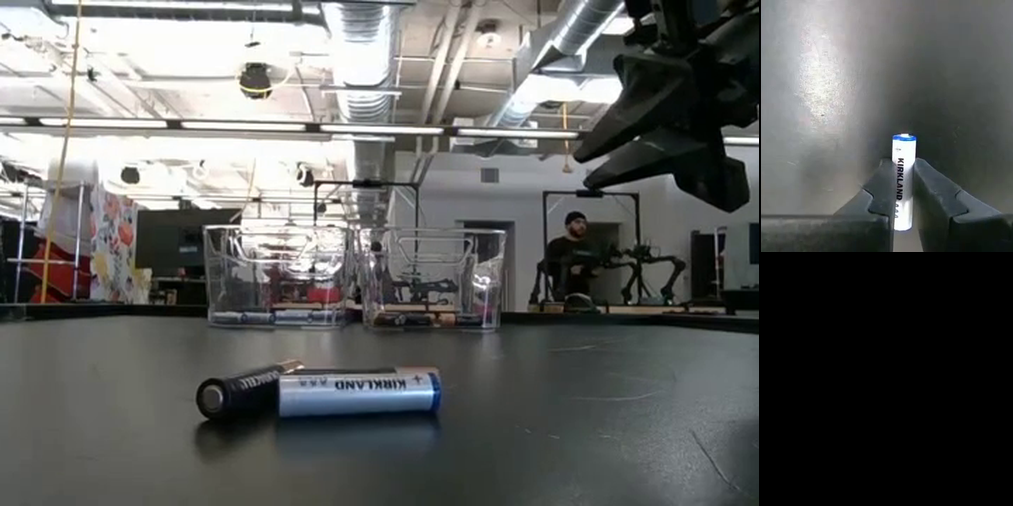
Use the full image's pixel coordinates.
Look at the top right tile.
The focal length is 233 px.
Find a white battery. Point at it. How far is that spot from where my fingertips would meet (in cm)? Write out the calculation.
Where the fingertips would meet: at (902, 171), depth ≈ 11.0 cm
White battery: at (904, 153), depth ≈ 8.5 cm
Forward = object depth - fingertip depth = 8.5 - 11.0 = -2.5 cm
Right of the fingertips ≈ -0.2 cm
Down from the fingertips ≈ -1.1 cm
Straight-line distance = √(forward² + right² + down²) = √((-2.5)² + (-0.2)² + (-1.1)²) = 2.7 cm
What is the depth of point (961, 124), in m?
0.09
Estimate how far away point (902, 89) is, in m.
0.09
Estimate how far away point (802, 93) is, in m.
0.10
